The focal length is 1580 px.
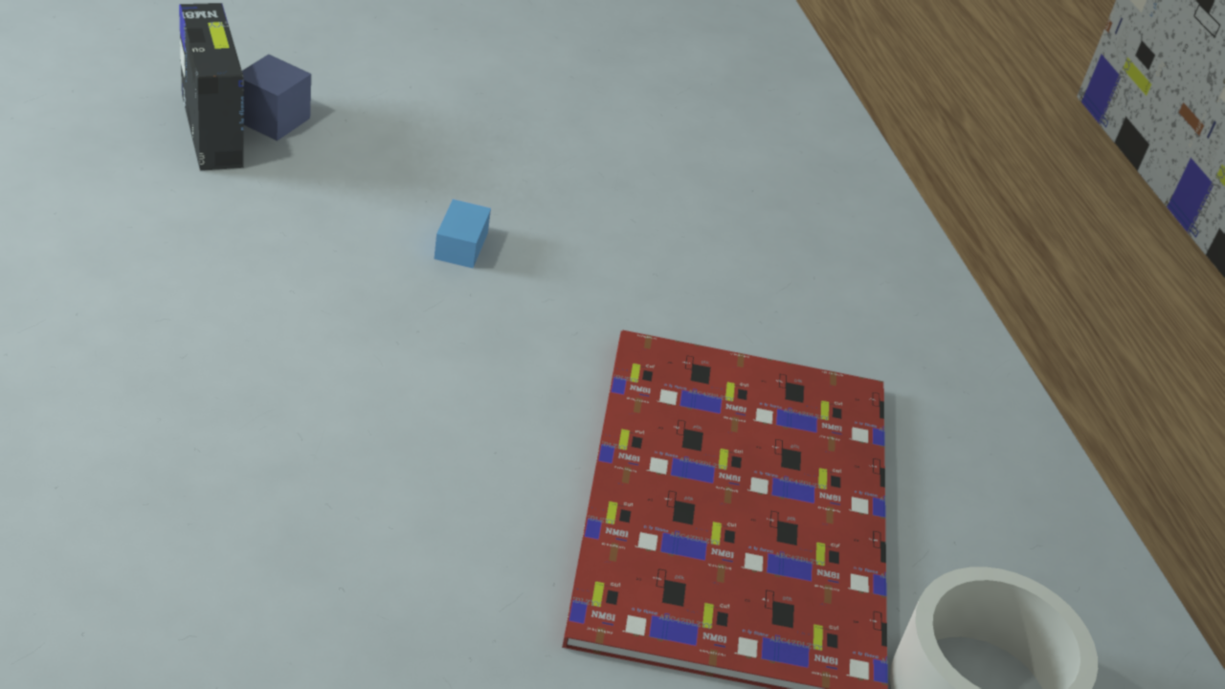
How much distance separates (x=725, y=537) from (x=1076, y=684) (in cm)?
20.0

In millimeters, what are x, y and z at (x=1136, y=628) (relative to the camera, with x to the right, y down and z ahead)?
(292, 158, 881)

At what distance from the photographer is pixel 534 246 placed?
1055 mm

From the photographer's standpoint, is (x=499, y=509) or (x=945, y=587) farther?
(x=499, y=509)

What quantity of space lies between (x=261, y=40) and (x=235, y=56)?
162 mm

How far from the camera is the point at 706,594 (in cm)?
84.0

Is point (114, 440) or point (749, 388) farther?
point (749, 388)

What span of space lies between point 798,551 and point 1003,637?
4.65 inches

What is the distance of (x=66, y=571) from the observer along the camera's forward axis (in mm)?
799

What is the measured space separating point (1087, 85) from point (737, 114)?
5.283 ft

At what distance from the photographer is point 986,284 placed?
224.3 centimetres

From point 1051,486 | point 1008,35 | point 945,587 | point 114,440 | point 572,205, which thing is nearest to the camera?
point 945,587

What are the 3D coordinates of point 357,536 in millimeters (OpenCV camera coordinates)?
(-136, 103, 845)

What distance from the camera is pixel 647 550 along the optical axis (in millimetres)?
856

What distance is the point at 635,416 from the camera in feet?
3.062

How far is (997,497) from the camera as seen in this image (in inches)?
37.12

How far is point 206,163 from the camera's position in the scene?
3.468 ft
